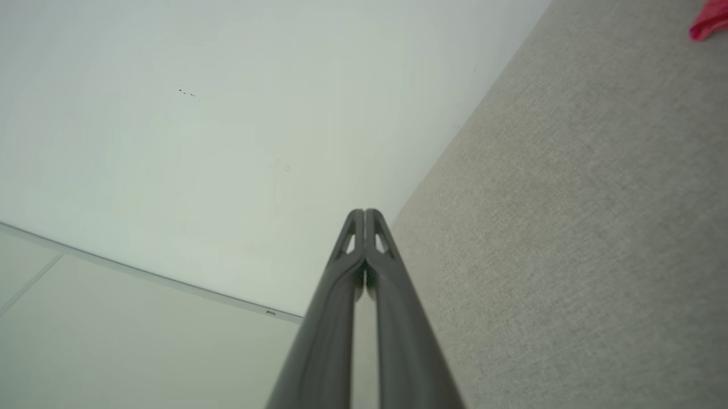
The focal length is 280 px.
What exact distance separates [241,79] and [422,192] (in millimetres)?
452

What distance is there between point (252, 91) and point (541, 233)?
60.2 centimetres

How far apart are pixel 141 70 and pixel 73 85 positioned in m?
0.209

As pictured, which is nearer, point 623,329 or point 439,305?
point 623,329

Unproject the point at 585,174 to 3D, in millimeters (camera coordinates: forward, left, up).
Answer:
(186, -152, 17)

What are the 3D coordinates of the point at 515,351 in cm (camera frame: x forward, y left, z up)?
(18.9, -10.6, -10.5)

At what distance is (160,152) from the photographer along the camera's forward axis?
0.717 metres

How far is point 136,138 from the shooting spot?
701 millimetres

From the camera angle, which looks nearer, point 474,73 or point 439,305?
point 439,305

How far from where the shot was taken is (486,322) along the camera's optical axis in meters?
0.220

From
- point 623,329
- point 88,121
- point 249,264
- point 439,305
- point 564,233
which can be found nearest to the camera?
point 623,329

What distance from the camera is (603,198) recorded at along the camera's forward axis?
16.9 cm

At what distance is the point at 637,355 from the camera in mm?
128

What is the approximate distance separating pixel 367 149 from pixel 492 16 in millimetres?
342

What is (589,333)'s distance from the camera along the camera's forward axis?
151mm

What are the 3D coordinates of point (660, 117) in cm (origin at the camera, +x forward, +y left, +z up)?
(15.4, -17.4, 4.8)

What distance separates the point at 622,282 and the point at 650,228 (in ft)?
0.105

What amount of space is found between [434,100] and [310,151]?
302mm

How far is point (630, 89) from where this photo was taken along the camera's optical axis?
17.7 centimetres

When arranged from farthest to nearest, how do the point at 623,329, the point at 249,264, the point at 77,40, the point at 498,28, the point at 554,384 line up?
the point at 249,264
the point at 77,40
the point at 498,28
the point at 554,384
the point at 623,329

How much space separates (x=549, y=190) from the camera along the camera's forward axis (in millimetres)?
209

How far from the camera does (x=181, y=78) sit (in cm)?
59.8

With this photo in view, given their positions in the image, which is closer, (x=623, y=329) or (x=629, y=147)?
(x=623, y=329)
